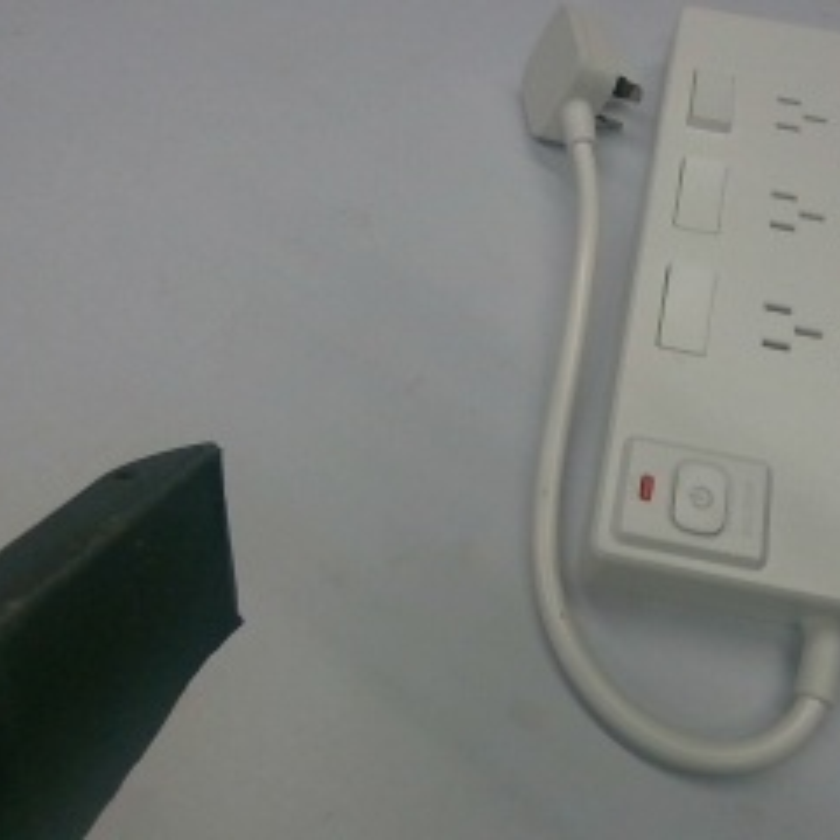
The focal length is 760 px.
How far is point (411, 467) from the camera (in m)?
0.219
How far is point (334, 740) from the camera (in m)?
0.185
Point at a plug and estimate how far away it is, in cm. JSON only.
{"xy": [572, 75], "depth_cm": 25.2}
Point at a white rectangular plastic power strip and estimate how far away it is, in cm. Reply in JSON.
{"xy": [761, 498], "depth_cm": 19.2}
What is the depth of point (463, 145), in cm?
27.7
